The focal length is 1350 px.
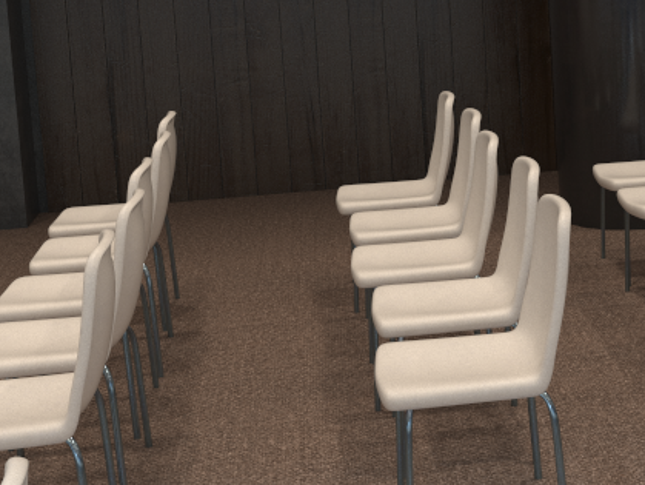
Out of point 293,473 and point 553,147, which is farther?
point 553,147

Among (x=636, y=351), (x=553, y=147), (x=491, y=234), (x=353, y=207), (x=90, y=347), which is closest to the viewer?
(x=90, y=347)

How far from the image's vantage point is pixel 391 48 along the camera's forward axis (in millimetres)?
8472

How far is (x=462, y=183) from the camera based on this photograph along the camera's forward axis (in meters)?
5.61

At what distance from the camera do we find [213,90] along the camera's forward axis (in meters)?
8.50

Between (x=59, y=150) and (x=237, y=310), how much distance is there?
2820 millimetres

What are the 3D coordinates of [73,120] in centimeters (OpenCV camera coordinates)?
(-153, -76, 852)

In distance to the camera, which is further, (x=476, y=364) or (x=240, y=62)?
(x=240, y=62)

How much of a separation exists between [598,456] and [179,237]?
3870 millimetres

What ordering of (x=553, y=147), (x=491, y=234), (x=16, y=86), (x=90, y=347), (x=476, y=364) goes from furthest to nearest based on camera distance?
(x=553, y=147) > (x=16, y=86) > (x=491, y=234) > (x=476, y=364) > (x=90, y=347)

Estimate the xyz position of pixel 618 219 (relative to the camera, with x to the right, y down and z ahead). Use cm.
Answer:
(154, -11, 700)

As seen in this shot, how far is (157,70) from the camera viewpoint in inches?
333

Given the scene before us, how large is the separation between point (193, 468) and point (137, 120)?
437 centimetres

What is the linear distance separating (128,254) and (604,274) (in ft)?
9.15

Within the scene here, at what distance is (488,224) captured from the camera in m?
4.71

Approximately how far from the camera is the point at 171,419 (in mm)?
4925

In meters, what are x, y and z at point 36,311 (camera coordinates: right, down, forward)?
(-0.94, 0.22, 4.71)

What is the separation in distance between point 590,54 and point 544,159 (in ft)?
6.13

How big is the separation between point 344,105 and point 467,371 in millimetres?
4964

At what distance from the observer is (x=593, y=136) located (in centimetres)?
696

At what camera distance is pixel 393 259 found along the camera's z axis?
16.4 ft

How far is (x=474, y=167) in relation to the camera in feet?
16.6

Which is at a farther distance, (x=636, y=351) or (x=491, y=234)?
(x=491, y=234)
